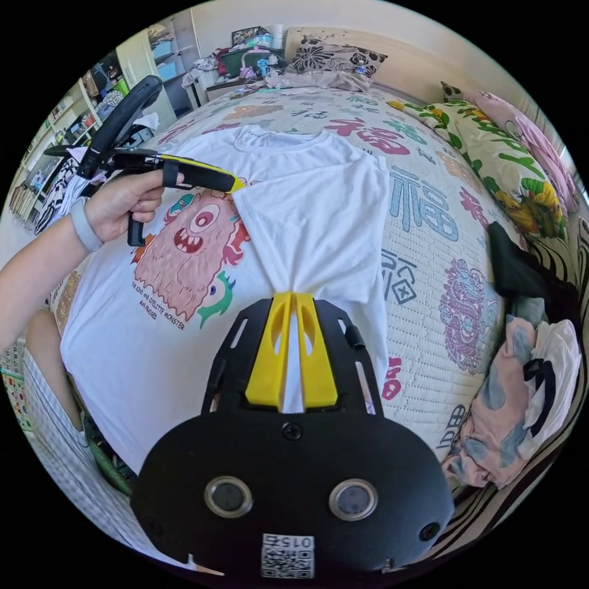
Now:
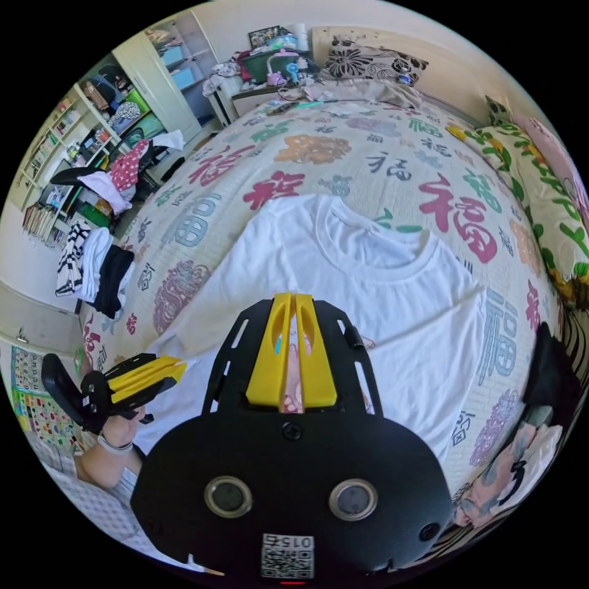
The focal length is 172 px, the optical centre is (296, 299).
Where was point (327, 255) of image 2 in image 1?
[238, 149]
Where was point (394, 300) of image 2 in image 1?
[283, 160]
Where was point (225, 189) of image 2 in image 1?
[181, 137]
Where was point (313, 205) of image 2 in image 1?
[238, 132]
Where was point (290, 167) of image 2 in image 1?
[233, 121]
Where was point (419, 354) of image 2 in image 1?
[309, 188]
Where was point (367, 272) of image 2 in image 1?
[264, 150]
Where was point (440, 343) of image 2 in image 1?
[333, 183]
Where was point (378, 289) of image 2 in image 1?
[271, 156]
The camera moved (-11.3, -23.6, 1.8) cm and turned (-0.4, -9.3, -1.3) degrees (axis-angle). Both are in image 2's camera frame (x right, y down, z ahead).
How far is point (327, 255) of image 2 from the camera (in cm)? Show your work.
In image 1: (238, 149)
Lens distortion: too large to triangulate
Depth ≈ 25.1 cm
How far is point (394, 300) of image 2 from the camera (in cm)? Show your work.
In image 1: (283, 160)
Lens distortion: too large to triangulate
Depth ≈ 21.6 cm
